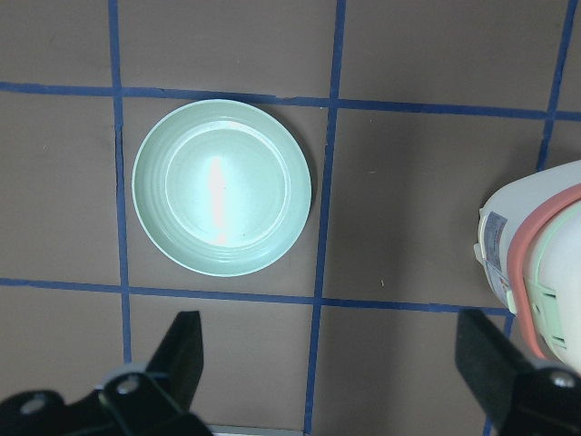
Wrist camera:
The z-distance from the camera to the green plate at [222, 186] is 48.7cm.
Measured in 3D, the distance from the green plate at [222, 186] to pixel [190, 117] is 8.5cm.
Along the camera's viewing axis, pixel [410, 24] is 45.7cm out.
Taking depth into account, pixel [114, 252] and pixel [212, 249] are 12.0cm apart.
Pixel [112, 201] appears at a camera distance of 49.6cm.
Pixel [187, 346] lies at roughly 12.5cm from the camera.
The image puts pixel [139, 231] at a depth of 50.2cm.
